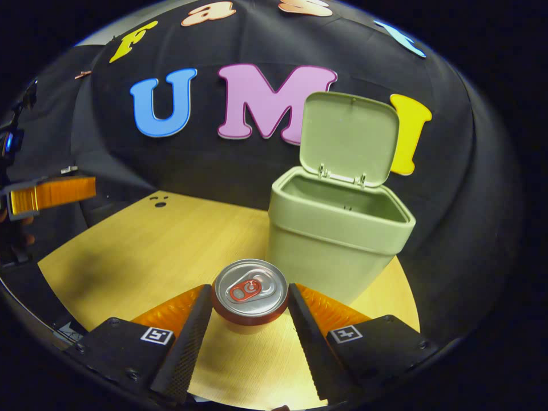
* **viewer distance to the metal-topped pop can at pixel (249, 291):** 11.5 cm
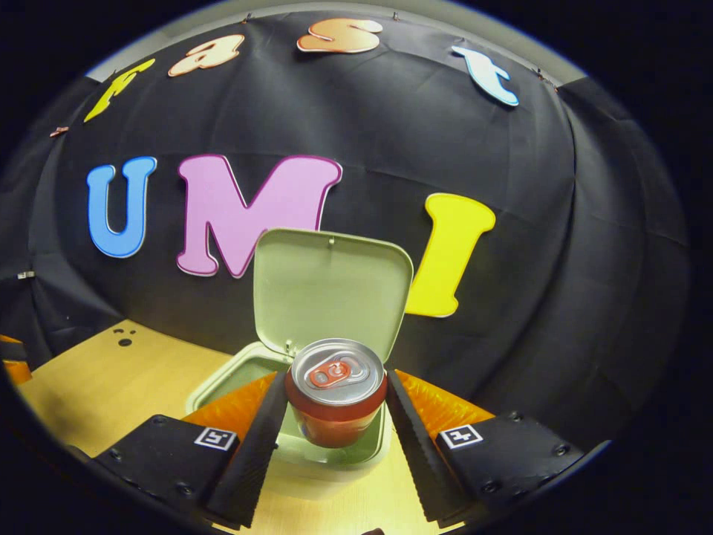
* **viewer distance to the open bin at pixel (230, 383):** 24.2 cm
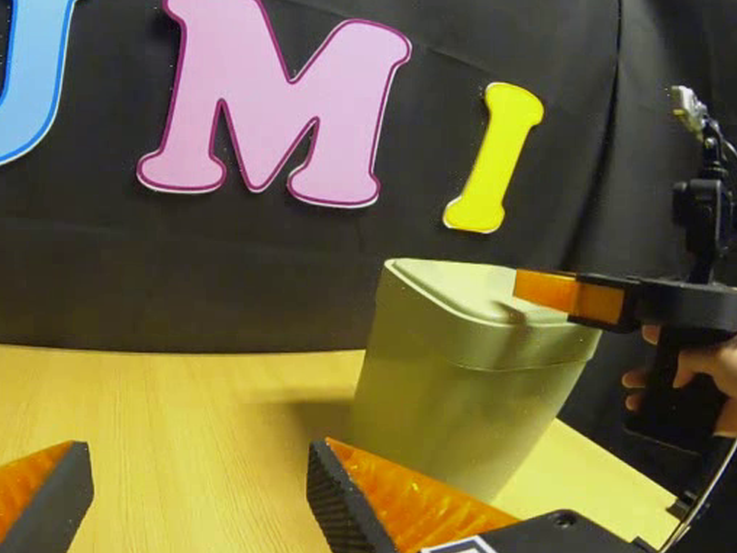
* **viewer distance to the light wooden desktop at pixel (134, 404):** 53.7 cm
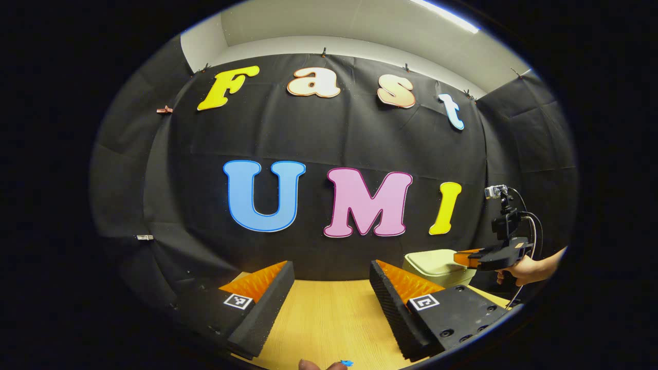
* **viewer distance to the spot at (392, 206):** 60.0 cm
